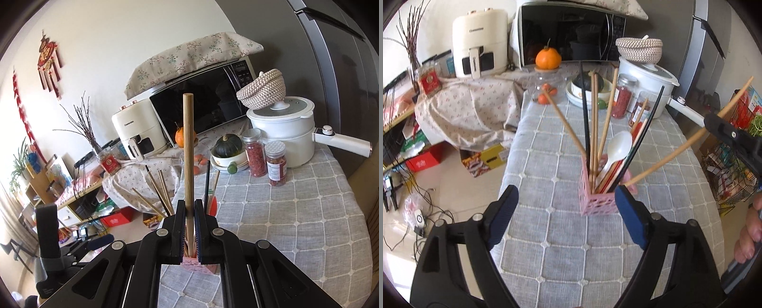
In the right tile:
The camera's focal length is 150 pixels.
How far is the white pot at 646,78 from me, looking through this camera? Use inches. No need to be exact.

14

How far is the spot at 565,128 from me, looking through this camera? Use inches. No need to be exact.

16

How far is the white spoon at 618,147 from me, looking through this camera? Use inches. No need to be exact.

8

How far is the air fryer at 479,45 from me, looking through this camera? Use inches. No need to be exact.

14

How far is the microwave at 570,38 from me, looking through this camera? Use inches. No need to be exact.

17

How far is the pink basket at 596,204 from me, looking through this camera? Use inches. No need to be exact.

8

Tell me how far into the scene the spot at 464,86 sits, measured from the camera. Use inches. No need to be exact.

16

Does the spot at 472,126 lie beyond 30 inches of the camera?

nope

